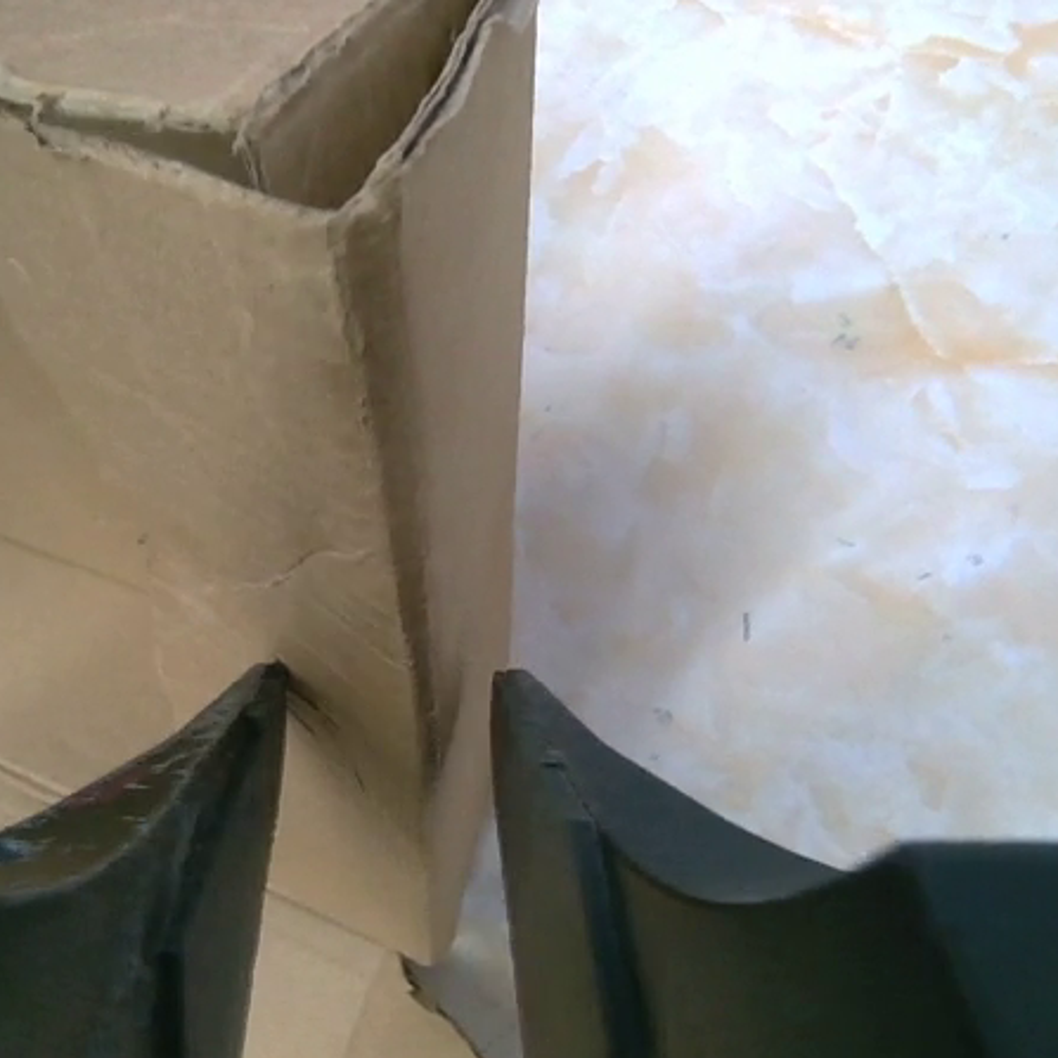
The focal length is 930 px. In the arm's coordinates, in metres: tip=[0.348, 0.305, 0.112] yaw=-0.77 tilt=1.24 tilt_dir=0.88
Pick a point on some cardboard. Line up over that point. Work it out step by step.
Cardboard: pixel (114, 308)
Going straight down, the gripper lands at: (379, 701)
Offset right in the picture ≈ -0.013 m
Offset up in the picture ≈ 0.028 m
Picture right, in the arm's axes = (cos(yaw), sin(yaw)) = (cos(-0.77), sin(-0.77)) = (0.718, -0.696)
Picture up, in the arm's axes = (-sin(yaw), cos(yaw)) = (0.696, 0.718)
Move = offset right × picture right + offset up × picture up = -0.013 × (0.718, -0.696) + 0.028 × (0.696, 0.718) = (0.010, 0.029) m
Target = tip + move = (0.348, 0.305) + (0.010, 0.029) = (0.358, 0.334) m
Distance to move = √(0.010² + 0.029²) = 0.031 m
Lined up already (within 0.02 m)? 0.031 ≥ 0.02, so no
